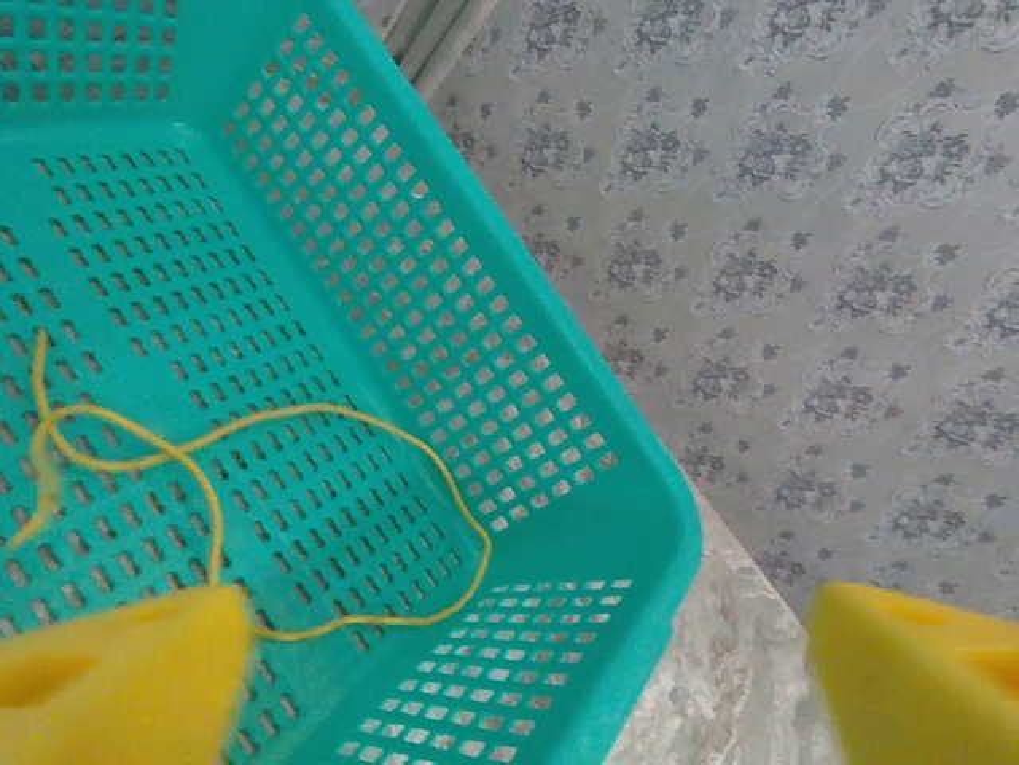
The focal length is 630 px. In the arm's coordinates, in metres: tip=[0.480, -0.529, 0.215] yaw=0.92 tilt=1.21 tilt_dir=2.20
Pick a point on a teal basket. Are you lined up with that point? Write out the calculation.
Teal basket: pixel (245, 227)
Going straight down, the gripper lands at: (198, 753)
Offset right in the picture ≈ -0.050 m (as if seen from straight overhead; perspective puts the point's pixel right of the landing spot)
Offset up in the picture ≈ 0.227 m
Picture right, in the arm's axes = (cos(yaw), sin(yaw)) = (cos(0.92), sin(0.92)) = (0.606, 0.796)
Picture up, in the arm's axes = (-sin(yaw), cos(yaw)) = (-0.796, 0.606)
Move = offset right × picture right + offset up × picture up = -0.050 × (0.606, 0.796) + 0.227 × (-0.796, 0.606) = (-0.211, 0.098) m
Goal = tip + move = (0.480, -0.529) + (-0.211, 0.098) = (0.269, -0.431) m
Length of the move = √((-0.211)² + 0.098²) = 0.233 m
Lined up (within 0.02 m)? 0.233 ≥ 0.02, so no
